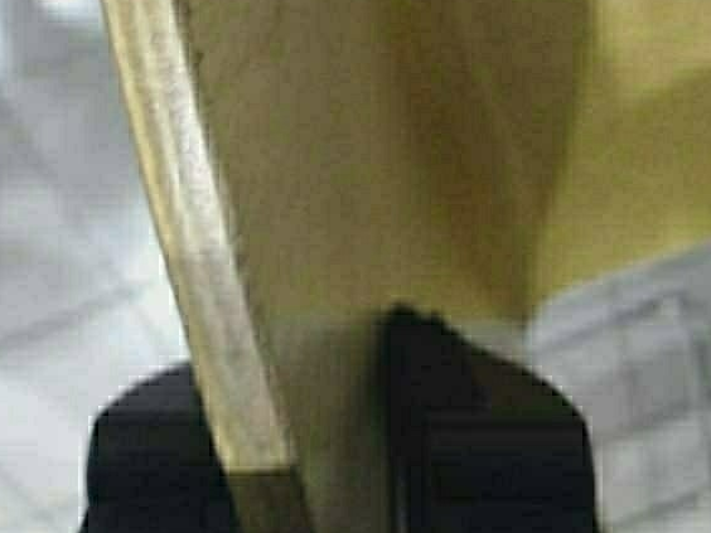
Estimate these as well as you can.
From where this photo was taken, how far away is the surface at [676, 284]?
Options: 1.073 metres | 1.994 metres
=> 1.073 metres
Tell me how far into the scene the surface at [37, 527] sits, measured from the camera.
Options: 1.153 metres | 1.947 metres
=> 1.153 metres
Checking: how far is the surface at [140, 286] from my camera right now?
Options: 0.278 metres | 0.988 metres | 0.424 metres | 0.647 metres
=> 0.988 metres
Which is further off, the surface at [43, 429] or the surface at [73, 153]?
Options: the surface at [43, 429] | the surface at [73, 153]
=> the surface at [43, 429]
